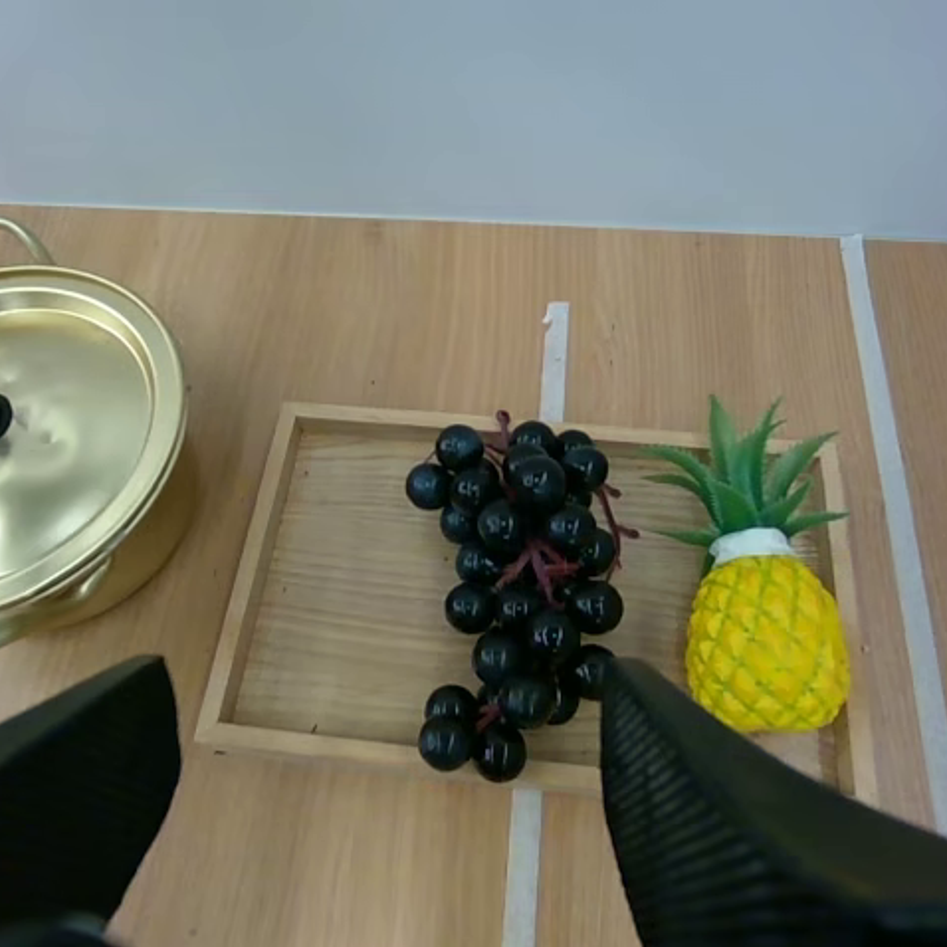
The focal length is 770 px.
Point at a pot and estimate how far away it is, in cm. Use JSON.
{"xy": [14, 474], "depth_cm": 30.5}
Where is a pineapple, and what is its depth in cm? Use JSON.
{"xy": [767, 654], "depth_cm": 26.8}
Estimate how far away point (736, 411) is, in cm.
38.9
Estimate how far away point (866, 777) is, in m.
0.286
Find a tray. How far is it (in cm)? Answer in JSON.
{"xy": [339, 642], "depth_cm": 33.6}
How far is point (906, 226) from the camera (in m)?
0.428
